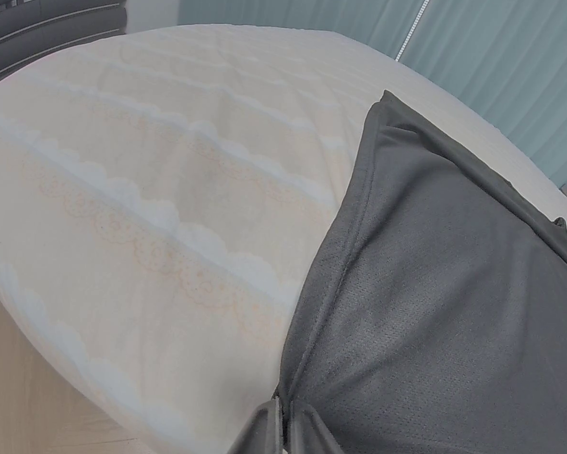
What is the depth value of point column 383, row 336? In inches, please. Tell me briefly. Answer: The camera is separated from point column 383, row 336 by 4.3 inches.
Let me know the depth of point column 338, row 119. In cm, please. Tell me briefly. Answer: Point column 338, row 119 has a depth from the camera of 25.6 centimeters.
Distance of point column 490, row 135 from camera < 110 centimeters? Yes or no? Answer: yes
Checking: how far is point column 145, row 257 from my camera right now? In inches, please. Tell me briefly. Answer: Point column 145, row 257 has a depth from the camera of 4.2 inches.
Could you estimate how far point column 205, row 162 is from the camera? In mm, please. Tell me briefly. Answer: Looking through the camera, point column 205, row 162 is about 155 millimeters away.
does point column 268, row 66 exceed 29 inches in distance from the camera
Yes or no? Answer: no
